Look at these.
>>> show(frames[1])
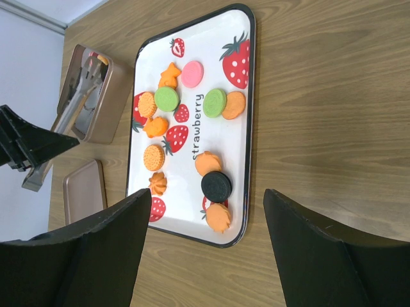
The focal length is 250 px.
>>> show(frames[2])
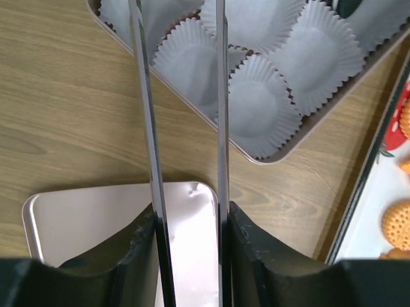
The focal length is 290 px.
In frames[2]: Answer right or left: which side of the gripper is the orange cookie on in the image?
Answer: right
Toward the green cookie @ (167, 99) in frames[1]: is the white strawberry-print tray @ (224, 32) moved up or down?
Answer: down
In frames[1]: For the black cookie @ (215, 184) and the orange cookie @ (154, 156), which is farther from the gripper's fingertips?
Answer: the orange cookie
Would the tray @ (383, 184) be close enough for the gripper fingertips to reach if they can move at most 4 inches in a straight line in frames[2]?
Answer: no
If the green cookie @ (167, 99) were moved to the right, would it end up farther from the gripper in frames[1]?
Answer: no
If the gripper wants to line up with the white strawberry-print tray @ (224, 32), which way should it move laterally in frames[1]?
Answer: right
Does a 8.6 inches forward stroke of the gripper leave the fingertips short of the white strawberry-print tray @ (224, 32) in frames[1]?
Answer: yes
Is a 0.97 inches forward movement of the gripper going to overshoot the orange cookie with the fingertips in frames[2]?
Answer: no
